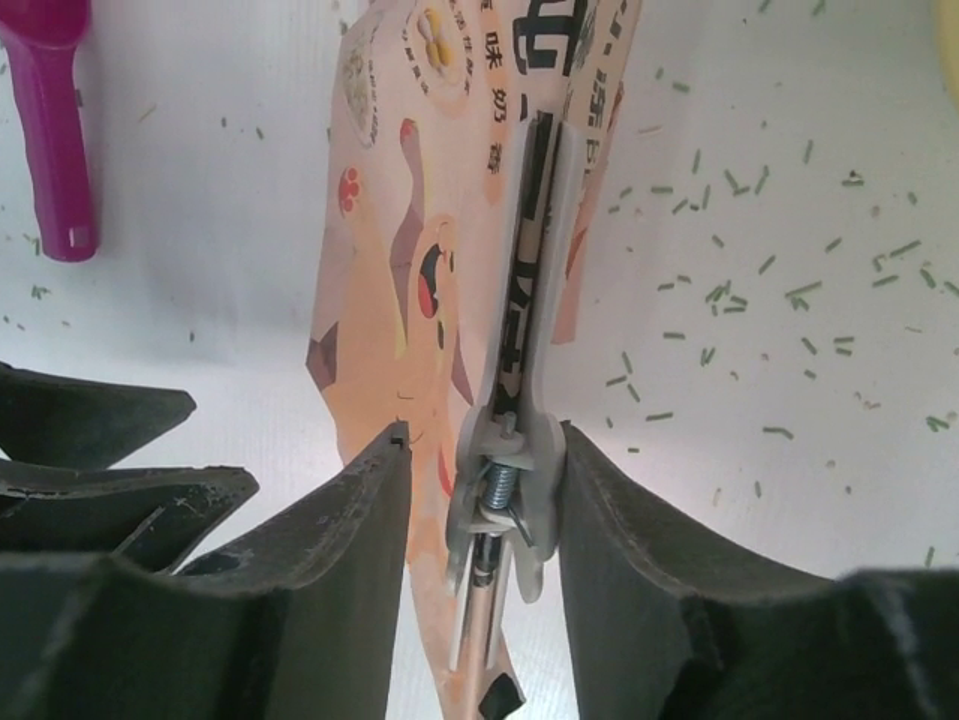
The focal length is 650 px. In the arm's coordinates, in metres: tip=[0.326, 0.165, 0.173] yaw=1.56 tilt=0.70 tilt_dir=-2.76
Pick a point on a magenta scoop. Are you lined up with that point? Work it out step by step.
Magenta scoop: pixel (41, 78)
Going straight down, the gripper lands at: (482, 433)
Gap right in the image ≈ -0.278 m
Gap up in the image ≈ 0.109 m
Image right, in the arm's axes = (cos(yaw), sin(yaw)) = (cos(1.56), sin(1.56)) = (0.011, 1.000)
Image up, in the arm's axes = (-sin(yaw), cos(yaw)) = (-1.000, 0.011)
Move = gap right × image right + gap up × image up = -0.278 × (0.011, 1.000) + 0.109 × (-1.000, 0.011) = (-0.112, -0.277) m
Target = tip + move = (0.326, 0.165) + (-0.112, -0.277) = (0.214, -0.112) m
Distance to move = √((-0.112)² + (-0.277)²) = 0.299 m
Lined up (within 0.02 m)? 0.299 ≥ 0.02, so no
